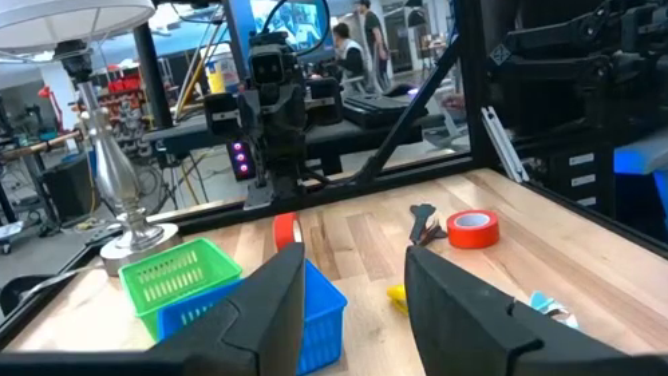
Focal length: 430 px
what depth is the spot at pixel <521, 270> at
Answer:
The spot at pixel <521, 270> sits about 40.8 centimetres away.
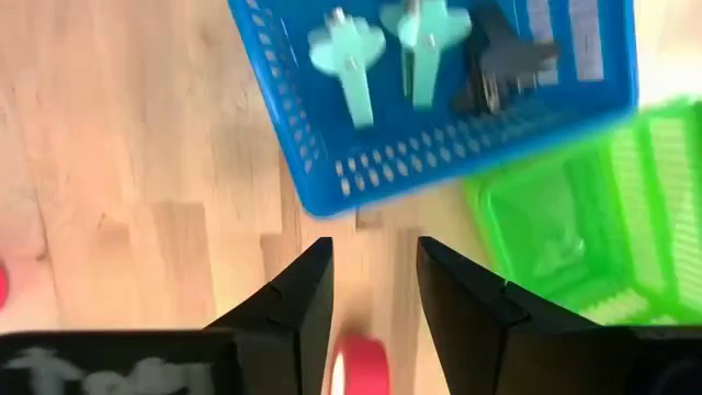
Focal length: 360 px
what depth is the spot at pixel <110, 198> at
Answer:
The spot at pixel <110, 198> sits about 19.6 centimetres away.
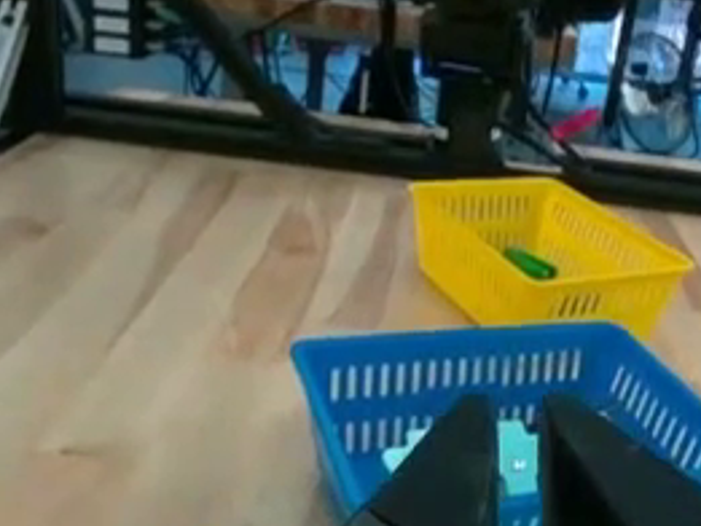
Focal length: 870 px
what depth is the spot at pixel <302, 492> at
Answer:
The spot at pixel <302, 492> sits about 35.2 centimetres away.
